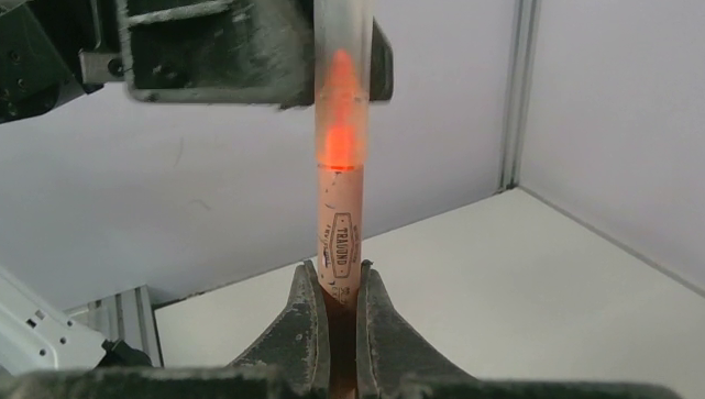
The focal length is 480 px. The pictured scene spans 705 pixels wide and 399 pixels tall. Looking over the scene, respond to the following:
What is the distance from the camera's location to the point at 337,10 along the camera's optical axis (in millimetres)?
98

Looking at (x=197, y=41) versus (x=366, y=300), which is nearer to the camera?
(x=366, y=300)

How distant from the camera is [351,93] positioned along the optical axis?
104 millimetres

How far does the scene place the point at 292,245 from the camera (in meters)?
0.847

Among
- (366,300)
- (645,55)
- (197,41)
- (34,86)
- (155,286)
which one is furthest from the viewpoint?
(155,286)

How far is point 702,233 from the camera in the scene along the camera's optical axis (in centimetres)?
66.5

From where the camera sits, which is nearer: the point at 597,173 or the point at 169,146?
the point at 169,146

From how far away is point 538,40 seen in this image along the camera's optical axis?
0.840m

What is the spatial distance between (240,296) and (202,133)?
0.251m

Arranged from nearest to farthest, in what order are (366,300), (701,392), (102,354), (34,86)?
(366,300) < (34,86) < (102,354) < (701,392)

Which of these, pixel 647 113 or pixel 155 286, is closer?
pixel 647 113

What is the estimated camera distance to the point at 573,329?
619 mm

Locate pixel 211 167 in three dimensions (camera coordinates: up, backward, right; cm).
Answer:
(4.8, -72.5, -21.5)

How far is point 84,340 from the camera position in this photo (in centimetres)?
42.0

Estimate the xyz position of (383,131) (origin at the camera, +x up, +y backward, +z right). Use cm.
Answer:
(11.7, -82.9, 5.3)

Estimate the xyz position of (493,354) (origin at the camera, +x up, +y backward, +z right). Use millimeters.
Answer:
(-197, -591, 178)

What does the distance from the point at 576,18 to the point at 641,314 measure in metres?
0.462

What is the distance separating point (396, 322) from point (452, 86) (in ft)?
2.636

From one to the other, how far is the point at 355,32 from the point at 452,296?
0.634 meters

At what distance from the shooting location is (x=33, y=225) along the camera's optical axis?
650mm

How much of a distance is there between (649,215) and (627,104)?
0.175m

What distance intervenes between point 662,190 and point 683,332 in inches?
8.40

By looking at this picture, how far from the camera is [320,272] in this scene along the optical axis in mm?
119
